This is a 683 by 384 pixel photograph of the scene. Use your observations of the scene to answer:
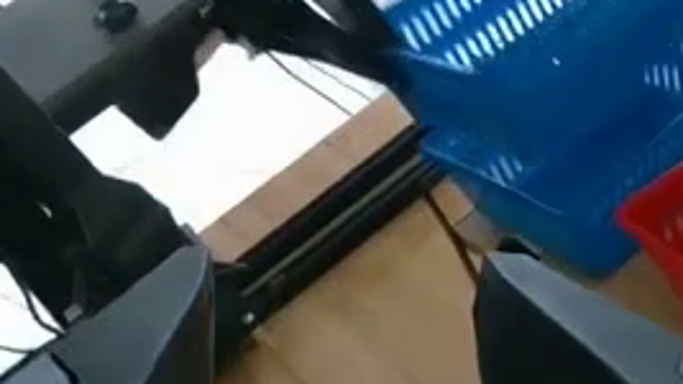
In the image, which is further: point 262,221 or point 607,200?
point 262,221

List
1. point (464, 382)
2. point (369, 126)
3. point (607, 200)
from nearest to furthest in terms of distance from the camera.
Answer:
point (607, 200) < point (464, 382) < point (369, 126)

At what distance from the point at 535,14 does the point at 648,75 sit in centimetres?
8.4

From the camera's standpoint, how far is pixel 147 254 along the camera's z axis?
0.634 m

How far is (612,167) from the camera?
1.485 ft

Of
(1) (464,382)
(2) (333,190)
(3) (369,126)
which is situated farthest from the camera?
(3) (369,126)

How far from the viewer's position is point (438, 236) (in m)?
0.705

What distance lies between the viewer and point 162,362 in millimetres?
72

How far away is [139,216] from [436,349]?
0.245 m

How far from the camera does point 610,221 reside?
42.1 cm

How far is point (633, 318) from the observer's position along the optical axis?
0.281 ft

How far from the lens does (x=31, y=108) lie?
0.601m

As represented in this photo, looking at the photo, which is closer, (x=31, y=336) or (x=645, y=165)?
(x=645, y=165)

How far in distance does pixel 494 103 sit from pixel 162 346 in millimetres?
367

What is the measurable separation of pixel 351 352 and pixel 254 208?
0.242 meters

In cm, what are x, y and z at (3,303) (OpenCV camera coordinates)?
(-38.1, 12.5, 91.0)

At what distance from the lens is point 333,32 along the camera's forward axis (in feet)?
1.353

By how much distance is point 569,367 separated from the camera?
0.082m

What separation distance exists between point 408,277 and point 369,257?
51mm

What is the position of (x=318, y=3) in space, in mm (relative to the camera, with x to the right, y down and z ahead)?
(-12, -93, 405)

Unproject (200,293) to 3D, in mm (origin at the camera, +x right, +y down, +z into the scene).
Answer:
(-15, 11, 89)

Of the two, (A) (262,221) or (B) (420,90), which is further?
(A) (262,221)

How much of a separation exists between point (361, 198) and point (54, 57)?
495 millimetres
